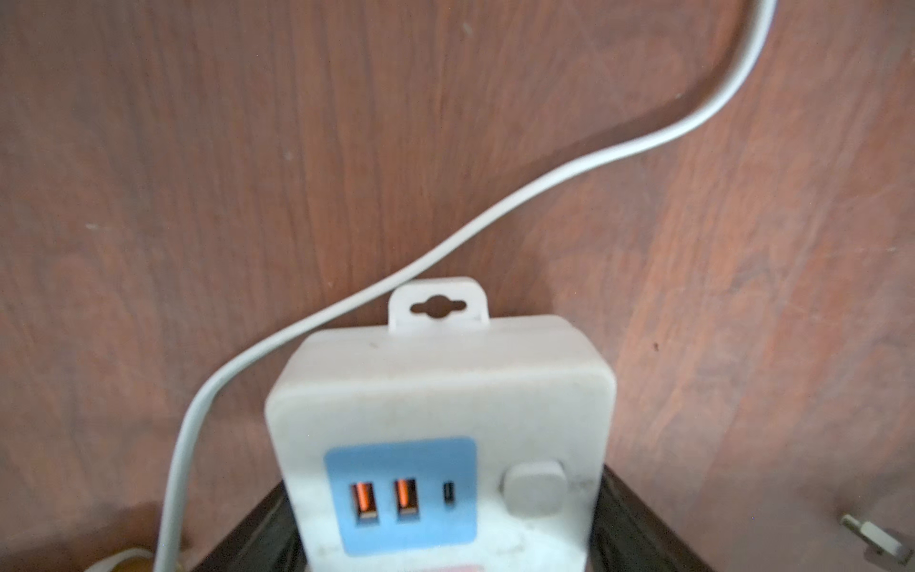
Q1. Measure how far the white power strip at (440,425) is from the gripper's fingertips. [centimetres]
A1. around 3.4 centimetres

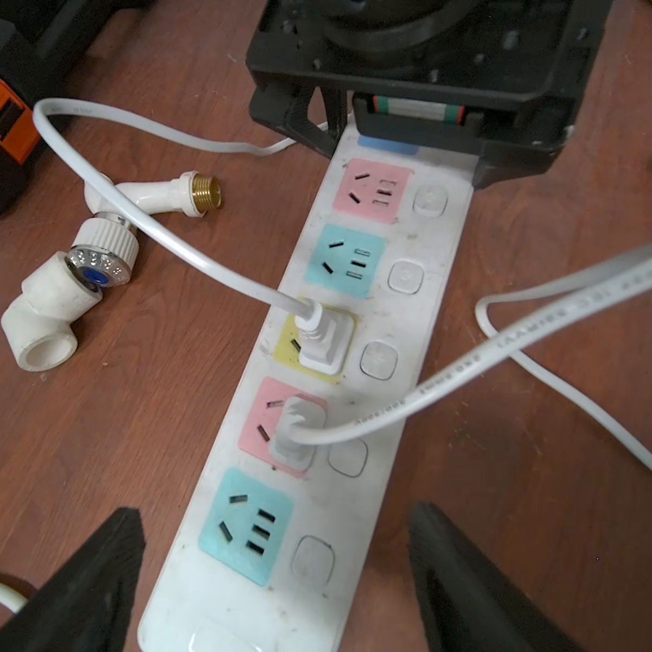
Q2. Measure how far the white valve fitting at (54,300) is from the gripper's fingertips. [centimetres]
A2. around 19.7 centimetres

